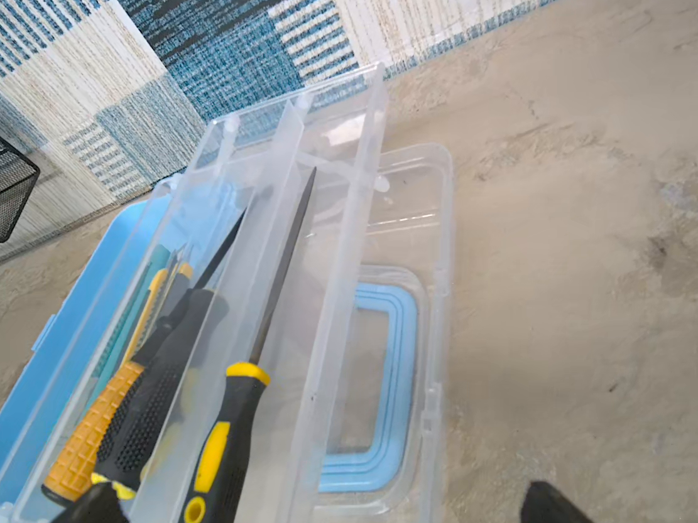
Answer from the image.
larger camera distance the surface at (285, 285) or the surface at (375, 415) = surface at (375, 415)
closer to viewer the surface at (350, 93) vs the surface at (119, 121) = surface at (350, 93)
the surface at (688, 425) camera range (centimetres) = 20.0
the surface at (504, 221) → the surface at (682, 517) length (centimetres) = 17.7
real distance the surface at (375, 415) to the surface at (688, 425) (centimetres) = 14.9
